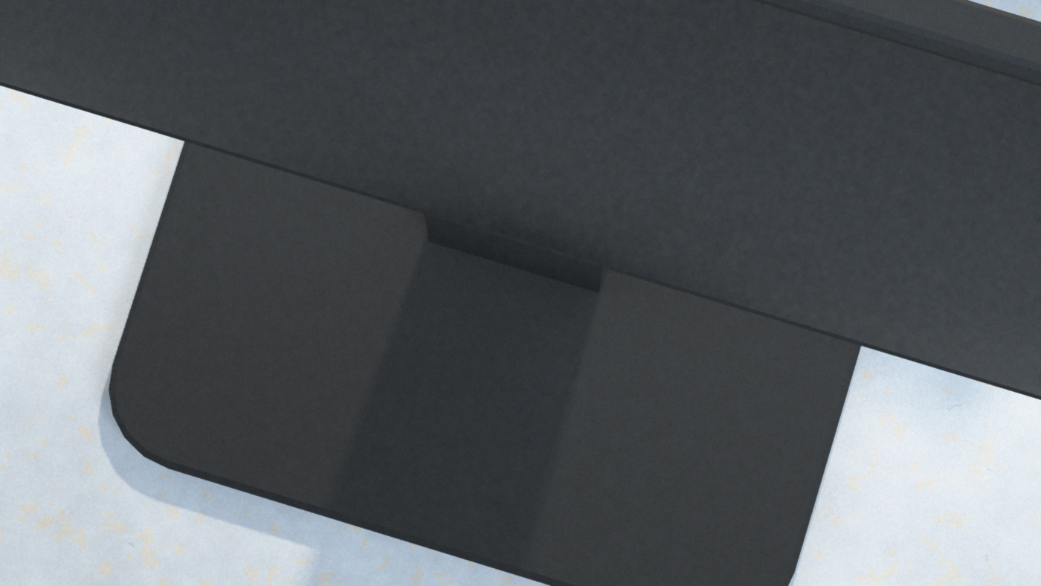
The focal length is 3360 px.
* **farther item, the spot at pixel column 912, row 424 vs the spot at pixel column 812, row 153:** the spot at pixel column 912, row 424
* **the spot at pixel column 912, row 424 to the spot at pixel column 664, row 581 dist:** 9.3 cm
* **the spot at pixel column 664, row 581 camera depth:** 103.0 cm
* **the spot at pixel column 556, row 575 depth from viewpoint:** 103.1 cm
* **the spot at pixel column 608, row 390 camera range:** 103.8 cm
* **measured depth of the spot at pixel column 997, row 393:** 104.8 cm
* **the spot at pixel column 182, row 239 depth value:** 104.4 cm
